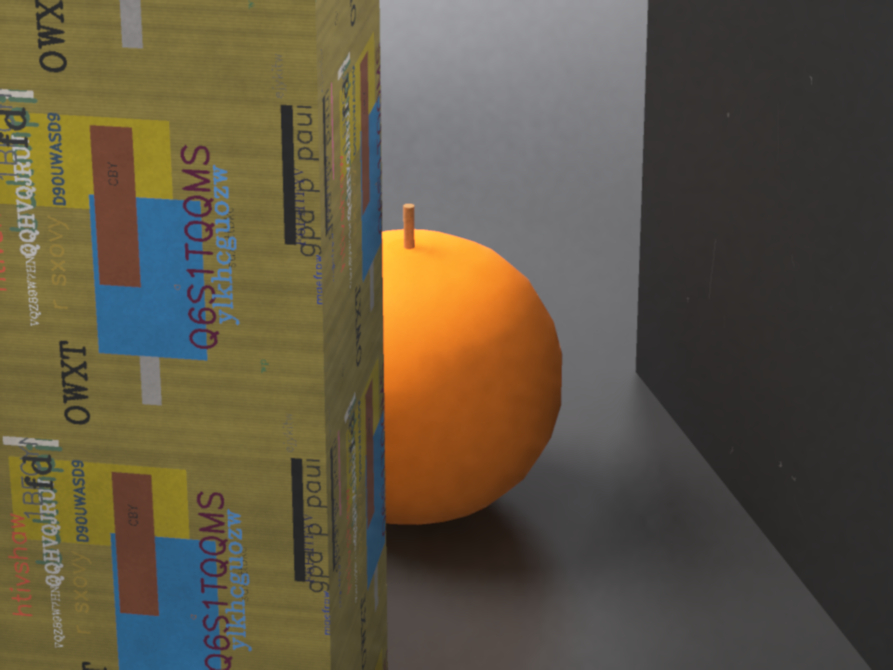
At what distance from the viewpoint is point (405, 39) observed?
92.9 cm

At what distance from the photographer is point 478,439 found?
0.585 m

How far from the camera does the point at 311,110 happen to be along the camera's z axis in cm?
44.4

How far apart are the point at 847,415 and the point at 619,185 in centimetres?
25.9

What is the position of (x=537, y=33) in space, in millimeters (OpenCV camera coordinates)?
(32, -107, 935)

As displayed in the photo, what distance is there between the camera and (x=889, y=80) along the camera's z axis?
1.695 ft

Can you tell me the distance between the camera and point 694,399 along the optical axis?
64.8cm

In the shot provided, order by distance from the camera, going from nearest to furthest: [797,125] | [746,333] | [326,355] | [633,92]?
[326,355], [797,125], [746,333], [633,92]

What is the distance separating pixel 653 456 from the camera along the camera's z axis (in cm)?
64.8

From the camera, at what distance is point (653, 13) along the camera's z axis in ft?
2.112

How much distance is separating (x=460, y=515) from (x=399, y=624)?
3.9 cm

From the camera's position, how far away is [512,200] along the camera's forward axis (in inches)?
31.32

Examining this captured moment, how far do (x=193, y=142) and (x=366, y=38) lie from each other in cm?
4.9

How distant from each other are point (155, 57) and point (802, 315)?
18.7 cm

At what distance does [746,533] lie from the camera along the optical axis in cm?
61.3

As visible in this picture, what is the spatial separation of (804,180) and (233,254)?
157mm

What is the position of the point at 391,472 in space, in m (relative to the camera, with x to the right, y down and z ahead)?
(-0.012, 0.030, 0.585)

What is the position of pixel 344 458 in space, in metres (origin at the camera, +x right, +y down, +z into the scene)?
(-0.019, 0.023, 0.491)

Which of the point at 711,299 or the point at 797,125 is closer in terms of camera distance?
the point at 797,125

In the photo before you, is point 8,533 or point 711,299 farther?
point 711,299

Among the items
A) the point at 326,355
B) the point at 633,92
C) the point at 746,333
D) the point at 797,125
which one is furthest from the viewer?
the point at 633,92

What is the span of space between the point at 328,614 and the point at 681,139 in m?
0.195
